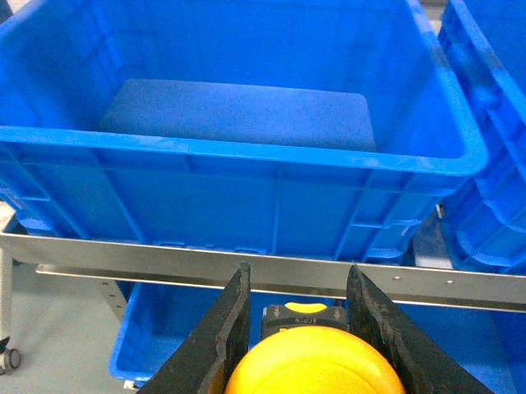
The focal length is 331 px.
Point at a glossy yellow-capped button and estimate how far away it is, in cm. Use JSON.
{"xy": [312, 364], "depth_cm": 6.5}
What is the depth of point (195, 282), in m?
0.393
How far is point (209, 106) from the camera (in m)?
0.523
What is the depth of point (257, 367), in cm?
6.6
